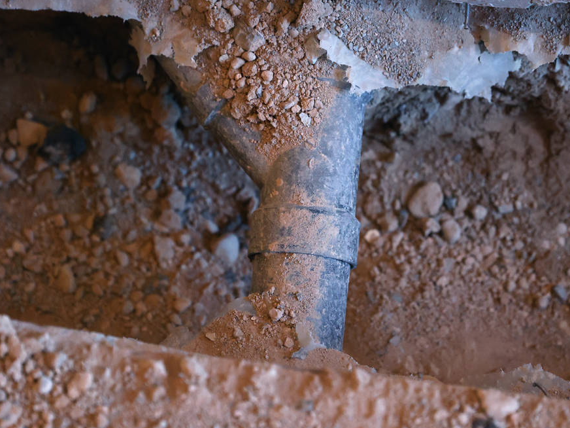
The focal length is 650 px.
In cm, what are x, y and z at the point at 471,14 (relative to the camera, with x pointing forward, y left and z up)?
(176, -51, 55)

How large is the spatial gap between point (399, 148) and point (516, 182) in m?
0.44

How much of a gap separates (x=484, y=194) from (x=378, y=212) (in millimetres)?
396

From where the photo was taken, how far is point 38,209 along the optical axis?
2328 mm

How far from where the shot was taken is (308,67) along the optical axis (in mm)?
1743

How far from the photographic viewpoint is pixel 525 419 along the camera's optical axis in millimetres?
1292

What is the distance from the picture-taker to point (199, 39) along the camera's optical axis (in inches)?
68.7

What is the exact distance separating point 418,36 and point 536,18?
1.05 ft

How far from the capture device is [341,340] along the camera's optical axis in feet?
5.80

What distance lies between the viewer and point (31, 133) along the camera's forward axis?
7.61ft

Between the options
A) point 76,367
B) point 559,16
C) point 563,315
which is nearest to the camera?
point 76,367

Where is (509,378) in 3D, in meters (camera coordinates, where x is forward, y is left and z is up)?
(1.77, -0.61, -0.45)

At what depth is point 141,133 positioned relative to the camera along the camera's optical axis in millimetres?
2405

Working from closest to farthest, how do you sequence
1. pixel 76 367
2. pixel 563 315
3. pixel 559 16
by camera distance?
pixel 76 367
pixel 559 16
pixel 563 315

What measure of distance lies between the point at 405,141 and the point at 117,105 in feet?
3.50

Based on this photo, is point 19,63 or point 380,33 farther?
point 19,63

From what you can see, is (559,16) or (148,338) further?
(148,338)

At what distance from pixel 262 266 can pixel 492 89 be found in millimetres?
1014

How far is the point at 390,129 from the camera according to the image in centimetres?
236

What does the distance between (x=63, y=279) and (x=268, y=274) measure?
89 centimetres

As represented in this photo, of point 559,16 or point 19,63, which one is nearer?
point 559,16

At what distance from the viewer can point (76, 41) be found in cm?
233

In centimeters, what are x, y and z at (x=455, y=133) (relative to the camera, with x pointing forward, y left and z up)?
(235, -62, 29)
